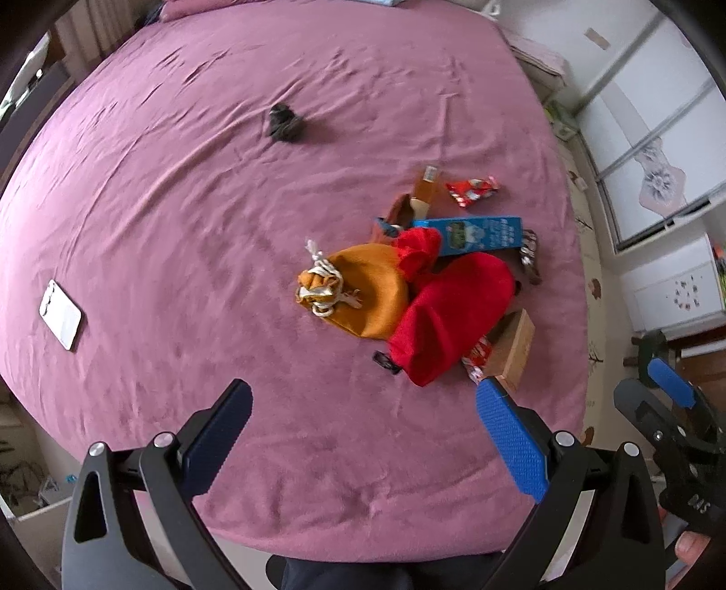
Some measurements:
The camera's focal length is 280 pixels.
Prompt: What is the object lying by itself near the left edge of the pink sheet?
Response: It is a flat, white rectangular object with a dark edge, resembling a phone or a small tablet.

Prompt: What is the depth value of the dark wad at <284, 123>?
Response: 36.0 cm

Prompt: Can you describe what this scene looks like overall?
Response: A wide-angle view looks down on a large surface covered with a pink sheet, with gripper fingers reaching in along the bottom. A cluster of things sits right of the middle, including a red cloth bag, an orange-yellow pouch and some small boxes, while a couple of other items lie apart from it. Parts of a room, with a pale floor and white cabinet doors, show around the edges.

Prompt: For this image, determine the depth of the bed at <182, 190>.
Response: 34.3 cm

